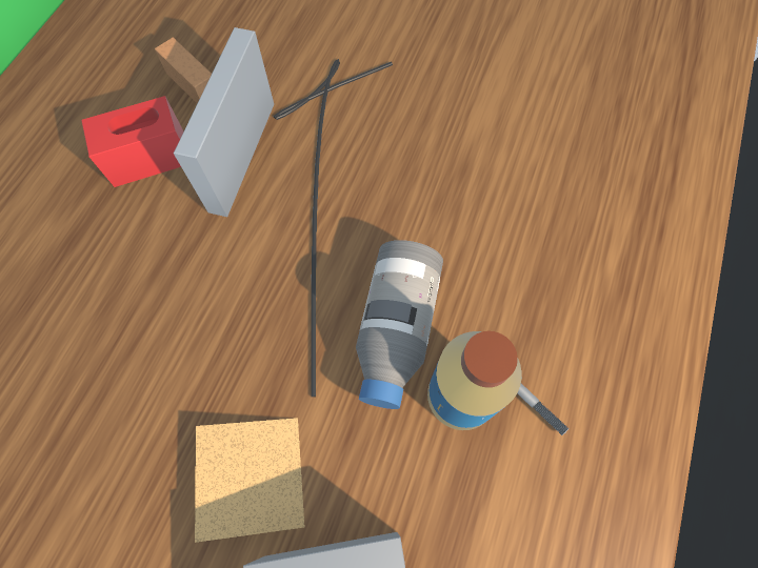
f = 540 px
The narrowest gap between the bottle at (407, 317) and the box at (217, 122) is 6 inches.
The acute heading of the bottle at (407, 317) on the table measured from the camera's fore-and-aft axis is 12°.
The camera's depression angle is 68°.
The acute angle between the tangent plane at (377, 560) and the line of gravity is 90°.
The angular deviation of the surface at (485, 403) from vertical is 29°.
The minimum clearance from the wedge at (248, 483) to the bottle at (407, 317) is 2 inches.
